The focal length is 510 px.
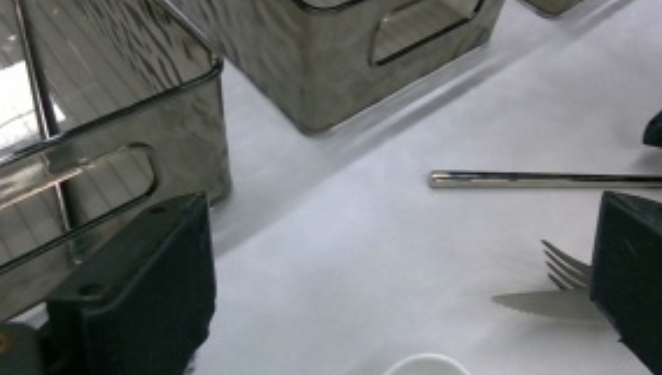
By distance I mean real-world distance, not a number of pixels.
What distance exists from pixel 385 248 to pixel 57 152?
0.439ft

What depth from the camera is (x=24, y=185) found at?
156 mm

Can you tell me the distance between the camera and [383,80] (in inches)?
10.42

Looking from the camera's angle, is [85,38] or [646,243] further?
[85,38]

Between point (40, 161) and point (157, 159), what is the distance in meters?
0.040

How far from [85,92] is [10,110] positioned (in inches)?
1.36

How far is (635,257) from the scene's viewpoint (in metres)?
0.082

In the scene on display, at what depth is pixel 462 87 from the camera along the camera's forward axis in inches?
11.50

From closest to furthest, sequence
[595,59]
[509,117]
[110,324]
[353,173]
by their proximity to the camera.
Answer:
[110,324], [353,173], [509,117], [595,59]

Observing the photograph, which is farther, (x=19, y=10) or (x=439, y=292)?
(x=19, y=10)

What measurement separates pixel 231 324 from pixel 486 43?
232 millimetres

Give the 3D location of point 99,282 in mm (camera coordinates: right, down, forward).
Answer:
(-30, 13, 68)

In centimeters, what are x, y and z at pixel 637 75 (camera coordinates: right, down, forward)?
(19.7, -7.2, 31.1)

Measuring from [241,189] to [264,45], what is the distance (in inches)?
2.78

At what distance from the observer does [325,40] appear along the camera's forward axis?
0.212 metres

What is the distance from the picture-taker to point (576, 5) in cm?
35.1

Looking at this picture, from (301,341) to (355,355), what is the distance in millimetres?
22

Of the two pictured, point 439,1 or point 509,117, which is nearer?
point 509,117

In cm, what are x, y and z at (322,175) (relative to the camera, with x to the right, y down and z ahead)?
(-0.3, -0.6, 24.8)

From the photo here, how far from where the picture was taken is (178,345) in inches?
3.28

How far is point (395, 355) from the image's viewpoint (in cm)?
20.0

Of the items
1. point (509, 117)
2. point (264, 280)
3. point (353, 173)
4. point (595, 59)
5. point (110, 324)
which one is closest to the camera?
point (110, 324)

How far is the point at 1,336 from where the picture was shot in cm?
6.4
